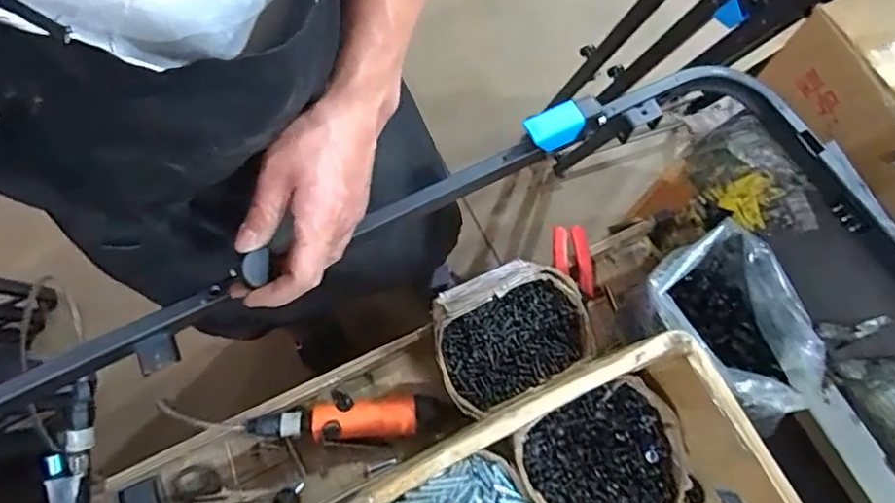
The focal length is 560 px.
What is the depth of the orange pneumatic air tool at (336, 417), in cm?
64.9
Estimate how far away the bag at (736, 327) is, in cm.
59.1
